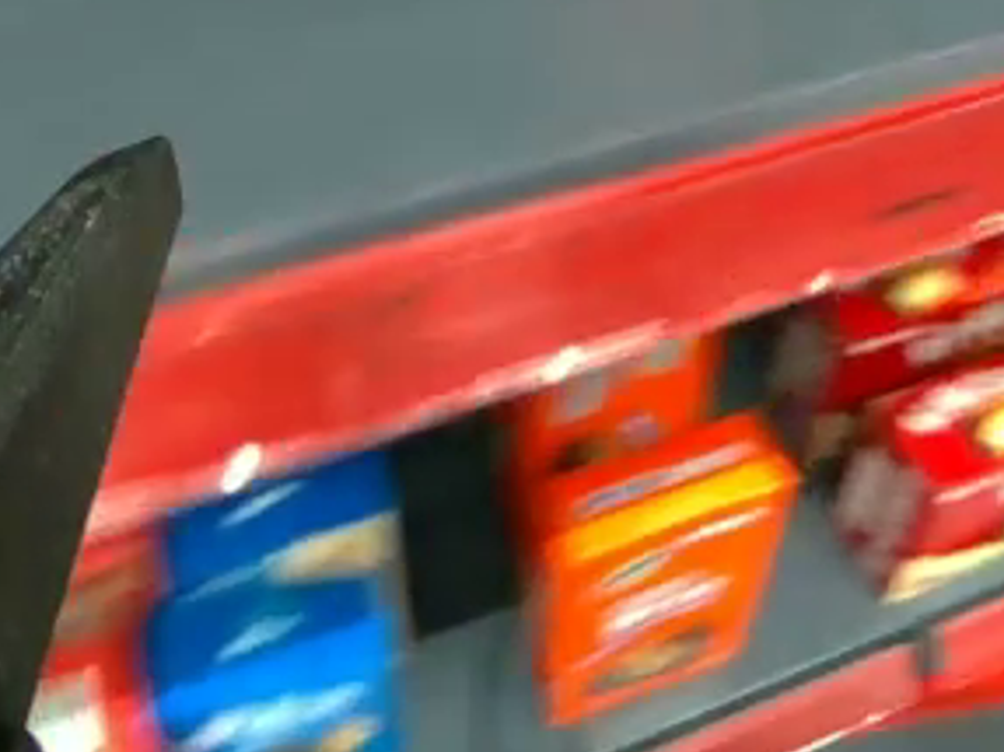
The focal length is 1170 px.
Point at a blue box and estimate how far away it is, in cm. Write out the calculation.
Location: (264, 648)
Opposite edges: (160, 716), (397, 696)
Apparent span = sqrt((397 - 160)**2 + (716 - 696)**2) = 238 px
Physical span ~ 9.5 cm
Distance from the camera = focal length * physical span / apparent span = 1170 * 9.5 / 238 = 46.7 cm
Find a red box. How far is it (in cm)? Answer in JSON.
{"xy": [995, 449], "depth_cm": 57.2}
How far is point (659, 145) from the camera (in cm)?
25.5
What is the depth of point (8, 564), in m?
0.089
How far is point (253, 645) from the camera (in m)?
0.475
